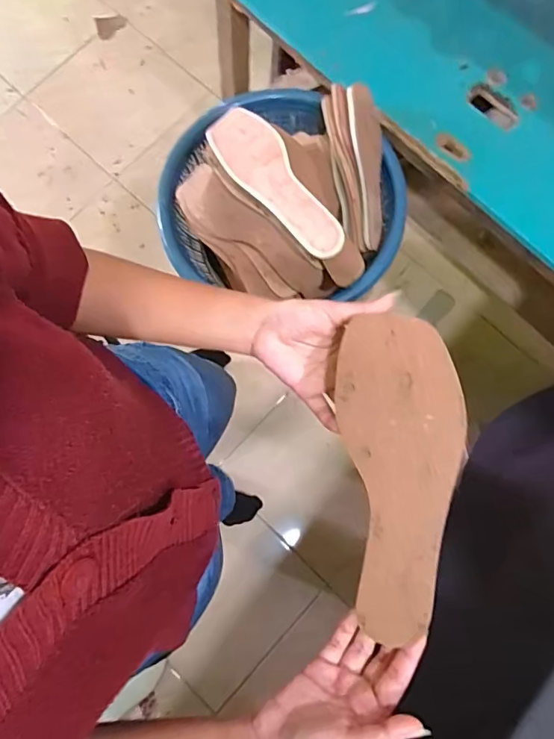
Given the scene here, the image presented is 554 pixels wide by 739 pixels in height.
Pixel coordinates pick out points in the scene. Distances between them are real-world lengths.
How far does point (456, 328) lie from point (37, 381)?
1.338 m

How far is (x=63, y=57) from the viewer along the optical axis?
1.608 metres

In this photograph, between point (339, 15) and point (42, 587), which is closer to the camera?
point (42, 587)

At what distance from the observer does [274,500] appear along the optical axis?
1.278 metres

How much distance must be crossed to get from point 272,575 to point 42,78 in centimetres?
169.9

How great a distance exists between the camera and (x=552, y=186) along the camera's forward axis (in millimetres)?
788

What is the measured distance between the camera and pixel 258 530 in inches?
50.05

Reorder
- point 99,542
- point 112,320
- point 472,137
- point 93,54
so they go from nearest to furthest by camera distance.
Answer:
point 99,542, point 112,320, point 472,137, point 93,54

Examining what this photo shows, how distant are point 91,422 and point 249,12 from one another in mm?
911

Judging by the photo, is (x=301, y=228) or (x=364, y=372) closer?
(x=364, y=372)

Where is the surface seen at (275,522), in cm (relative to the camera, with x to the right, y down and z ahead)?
(-0.5, 40.1, 127.6)

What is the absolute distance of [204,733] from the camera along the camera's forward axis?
1.137ft

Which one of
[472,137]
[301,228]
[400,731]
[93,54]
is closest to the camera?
[400,731]

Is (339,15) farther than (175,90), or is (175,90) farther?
(175,90)

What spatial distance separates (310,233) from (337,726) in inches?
21.80

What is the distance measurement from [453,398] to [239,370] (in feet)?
3.378

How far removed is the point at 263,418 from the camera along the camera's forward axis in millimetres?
1329

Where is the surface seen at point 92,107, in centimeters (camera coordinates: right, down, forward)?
(-56.3, -80.0, 149.4)

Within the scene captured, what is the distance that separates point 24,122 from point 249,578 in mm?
1505

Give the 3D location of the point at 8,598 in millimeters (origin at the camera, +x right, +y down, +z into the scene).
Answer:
(-115, 98, 209)

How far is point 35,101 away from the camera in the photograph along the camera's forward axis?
1.551 metres

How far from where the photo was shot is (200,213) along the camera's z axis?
728 millimetres

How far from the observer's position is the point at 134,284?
0.406 meters
